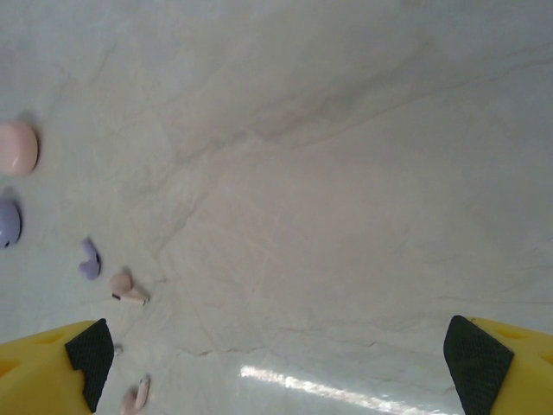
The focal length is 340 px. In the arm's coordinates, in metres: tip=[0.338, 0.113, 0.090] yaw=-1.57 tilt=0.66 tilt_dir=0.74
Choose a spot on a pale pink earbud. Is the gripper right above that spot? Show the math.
Pale pink earbud: pixel (125, 288)
Spot straight below the gripper: (355, 281)
Gap right in the picture: about -0.163 m
Gap up in the picture: about -0.019 m
Picture right, in the arm's axes = (cos(yaw), sin(yaw)) = (cos(-1.57), sin(-1.57)) = (0.001, -1.000)
Picture up, in the arm's axes = (-sin(yaw), cos(yaw)) = (1.000, 0.001)
Move = gap right * picture right + gap up * picture up = -0.163 * (0.001, -1.000) + (-0.019) * (1.000, 0.001) = (-0.019, 0.163) m
New position = tip + move = (0.338, 0.113) + (-0.019, 0.163) = (0.319, 0.276) m
Distance to move = sqrt((-0.019)^2 + 0.163^2) = 0.164 m
Lined up (within 0.02 m)? 0.164 >= 0.02, so no
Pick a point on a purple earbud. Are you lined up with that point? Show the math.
Purple earbud: pixel (92, 258)
Spot straight below the gripper: (355, 281)
Gap right in the picture: about -0.201 m
Gap up in the picture: about 0.000 m
Picture right, in the arm's axes = (cos(yaw), sin(yaw)) = (cos(-1.57), sin(-1.57)) = (0.001, -1.000)
Picture up, in the arm's axes = (-sin(yaw), cos(yaw)) = (1.000, 0.001)
Move = gap right * picture right + gap up * picture up = -0.201 * (0.001, -1.000) + 0.000 * (1.000, 0.001) = (0.000, 0.201) m
New position = tip + move = (0.338, 0.113) + (0.000, 0.201) = (0.338, 0.314) m
Distance to move = sqrt(0.000^2 + 0.201^2) = 0.201 m
Lined up (within 0.02 m)? 0.201 >= 0.02, so no
